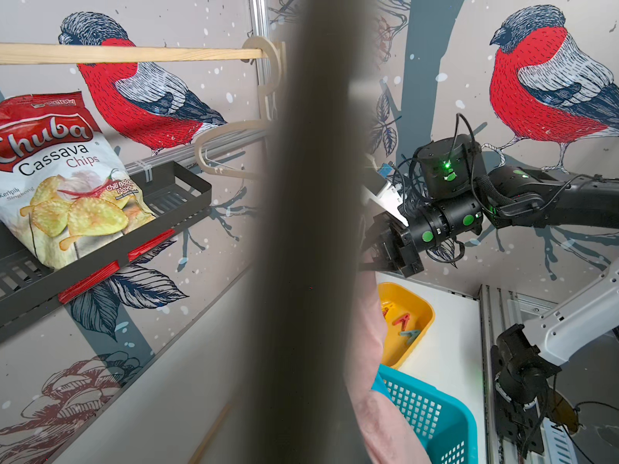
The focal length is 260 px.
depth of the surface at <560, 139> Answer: 566mm
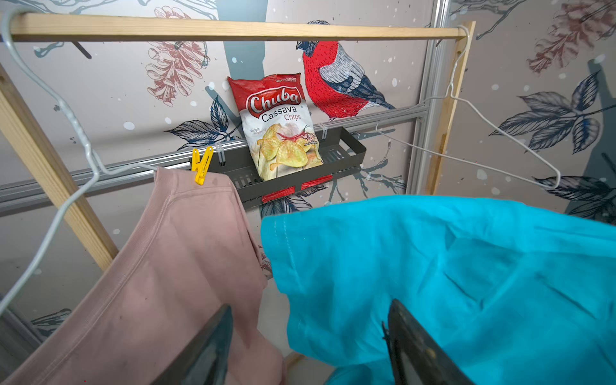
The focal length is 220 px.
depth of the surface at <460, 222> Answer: 120mm
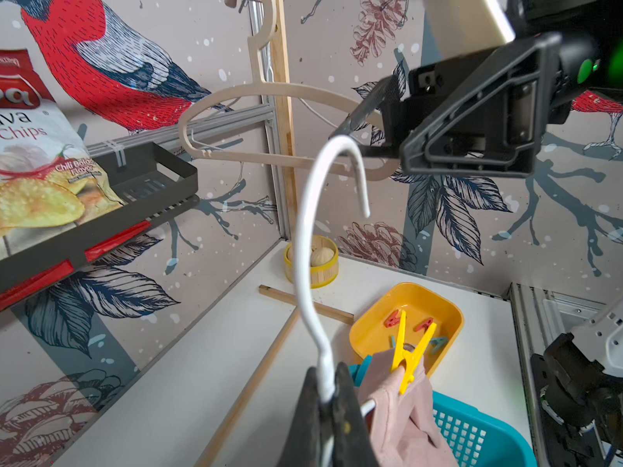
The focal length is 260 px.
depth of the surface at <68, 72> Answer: 419mm
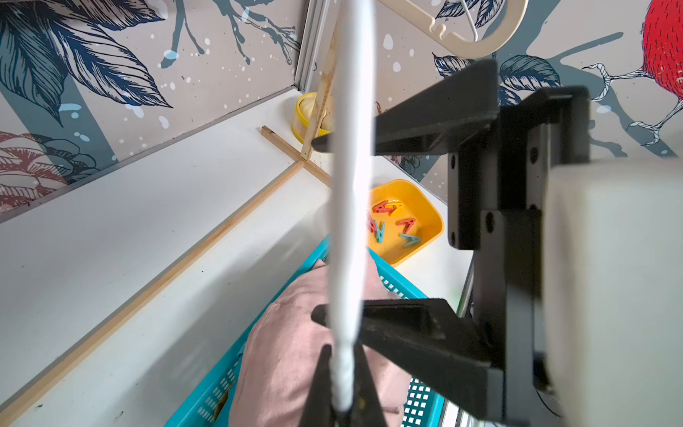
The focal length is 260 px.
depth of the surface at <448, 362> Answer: 99mm
